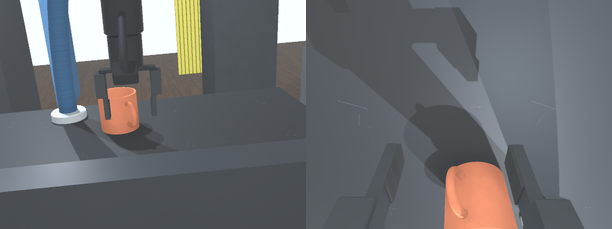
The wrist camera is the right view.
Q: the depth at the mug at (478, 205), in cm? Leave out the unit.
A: 21.8
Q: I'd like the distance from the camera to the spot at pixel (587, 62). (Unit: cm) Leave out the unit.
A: 18.6
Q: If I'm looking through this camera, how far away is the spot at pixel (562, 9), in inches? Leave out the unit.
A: 6.2
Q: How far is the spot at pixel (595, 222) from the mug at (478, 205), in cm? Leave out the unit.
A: 30.5
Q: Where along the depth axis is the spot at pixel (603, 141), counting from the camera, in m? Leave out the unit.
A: 0.251
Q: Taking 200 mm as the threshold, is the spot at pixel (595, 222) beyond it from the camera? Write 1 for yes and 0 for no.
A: 1
